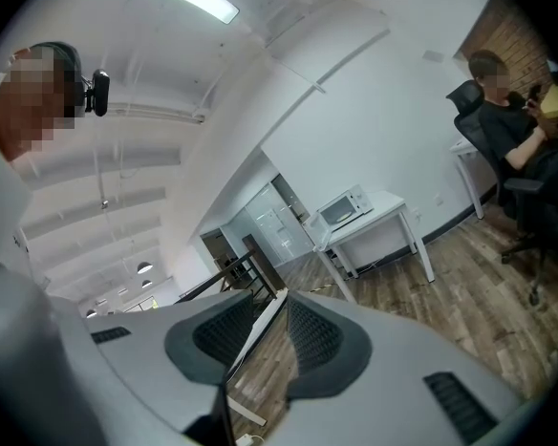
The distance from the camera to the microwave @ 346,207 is 1.227m.
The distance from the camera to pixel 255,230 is 4.954m.
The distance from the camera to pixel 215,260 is 4.396m.
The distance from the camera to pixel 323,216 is 1.331m.
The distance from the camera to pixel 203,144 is 2.237m.
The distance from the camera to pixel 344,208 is 1.236m.
